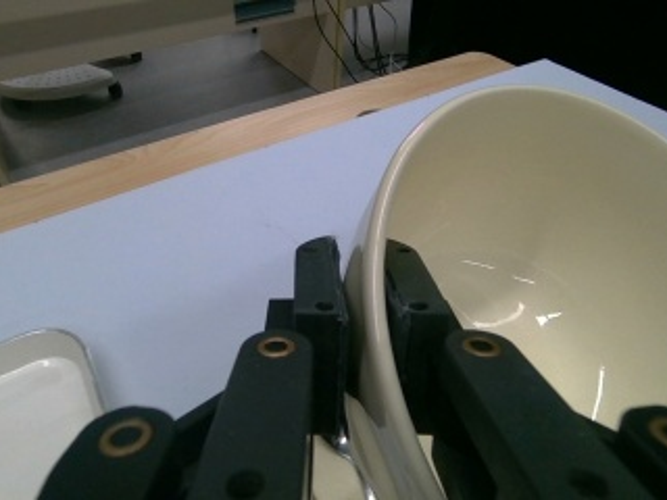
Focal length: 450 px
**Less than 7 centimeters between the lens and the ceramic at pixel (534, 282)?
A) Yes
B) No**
B

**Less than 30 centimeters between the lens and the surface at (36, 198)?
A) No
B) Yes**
A

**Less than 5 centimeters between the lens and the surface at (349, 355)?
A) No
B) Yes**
A

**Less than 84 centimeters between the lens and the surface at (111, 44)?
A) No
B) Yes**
A

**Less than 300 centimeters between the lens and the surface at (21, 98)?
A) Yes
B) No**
A

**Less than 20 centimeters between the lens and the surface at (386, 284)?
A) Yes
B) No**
A

